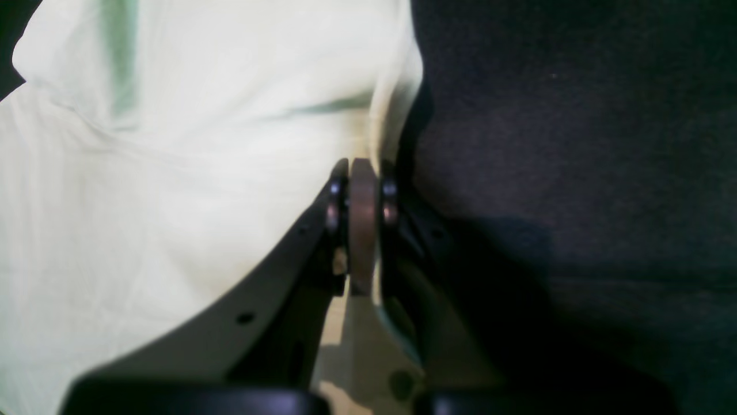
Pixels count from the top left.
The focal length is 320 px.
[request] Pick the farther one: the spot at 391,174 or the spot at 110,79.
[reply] the spot at 110,79
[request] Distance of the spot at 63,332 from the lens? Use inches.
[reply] ~7.1 inches
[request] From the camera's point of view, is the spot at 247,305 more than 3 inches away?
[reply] nope
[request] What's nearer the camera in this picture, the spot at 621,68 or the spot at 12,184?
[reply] the spot at 621,68
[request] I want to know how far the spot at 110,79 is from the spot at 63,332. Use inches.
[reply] ~5.8 inches
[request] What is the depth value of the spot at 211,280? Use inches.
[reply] ~6.0 inches
